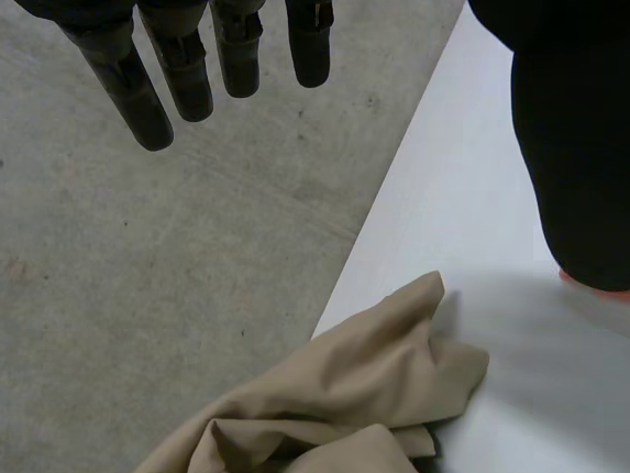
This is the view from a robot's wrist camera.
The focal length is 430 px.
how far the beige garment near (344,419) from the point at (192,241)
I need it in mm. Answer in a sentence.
The beige garment near (344,419) and the point at (192,241) sit about 441 mm from each other.
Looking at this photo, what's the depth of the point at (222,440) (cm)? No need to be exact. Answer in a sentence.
The point at (222,440) appears at a camera distance of 22 cm.
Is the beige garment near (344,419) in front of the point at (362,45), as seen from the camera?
yes
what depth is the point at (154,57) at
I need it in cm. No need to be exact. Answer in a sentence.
Along the camera's viewing axis, the point at (154,57) is 63 cm out.
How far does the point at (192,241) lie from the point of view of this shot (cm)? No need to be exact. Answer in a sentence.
In camera coordinates, the point at (192,241) has a depth of 63 cm.
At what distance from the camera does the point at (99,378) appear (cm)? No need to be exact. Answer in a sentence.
In this image, the depth of the point at (99,378) is roughly 60 cm.
